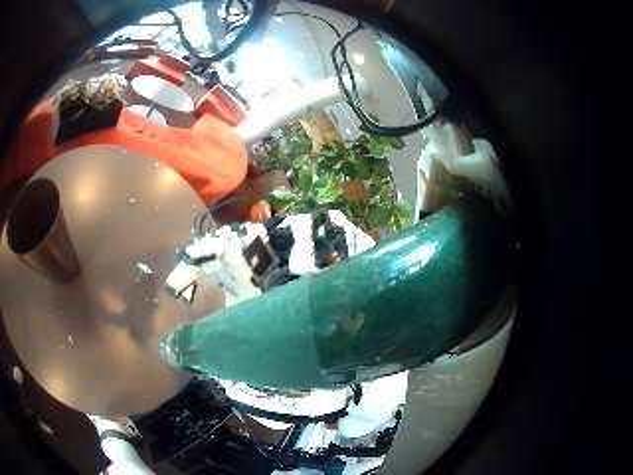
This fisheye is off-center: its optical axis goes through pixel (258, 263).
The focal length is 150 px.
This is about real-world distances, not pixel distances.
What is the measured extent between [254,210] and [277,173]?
2910 millimetres

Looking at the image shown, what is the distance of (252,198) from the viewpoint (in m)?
2.60

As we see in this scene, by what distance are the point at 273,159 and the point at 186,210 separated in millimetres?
2886

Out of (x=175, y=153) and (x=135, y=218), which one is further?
(x=175, y=153)

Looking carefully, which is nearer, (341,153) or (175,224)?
(175,224)

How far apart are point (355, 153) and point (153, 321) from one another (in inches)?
80.67

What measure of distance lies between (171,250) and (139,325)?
0.27m

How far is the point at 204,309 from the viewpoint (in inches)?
20.74

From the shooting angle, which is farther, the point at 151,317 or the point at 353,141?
the point at 353,141

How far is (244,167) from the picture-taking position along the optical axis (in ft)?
6.08

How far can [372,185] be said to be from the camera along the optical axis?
111.1cm

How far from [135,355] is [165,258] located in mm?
315

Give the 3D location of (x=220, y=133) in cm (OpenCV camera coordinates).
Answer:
(-49.6, -177.2, 156.5)

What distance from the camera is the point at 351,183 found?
231.1 centimetres

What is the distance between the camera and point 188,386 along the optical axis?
1.364 ft

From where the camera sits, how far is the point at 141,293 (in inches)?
14.03

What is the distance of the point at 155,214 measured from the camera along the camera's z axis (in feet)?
1.44

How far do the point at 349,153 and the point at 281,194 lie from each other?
1149mm

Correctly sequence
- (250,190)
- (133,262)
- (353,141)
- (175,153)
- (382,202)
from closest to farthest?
(133,262), (175,153), (353,141), (382,202), (250,190)

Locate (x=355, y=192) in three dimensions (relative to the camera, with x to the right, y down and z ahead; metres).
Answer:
(1.876, -1.352, 2.338)

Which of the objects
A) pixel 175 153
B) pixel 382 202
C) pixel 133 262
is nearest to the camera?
pixel 133 262

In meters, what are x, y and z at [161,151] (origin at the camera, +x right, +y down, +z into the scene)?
(-0.534, -0.627, 0.601)

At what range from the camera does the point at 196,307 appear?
50.0cm
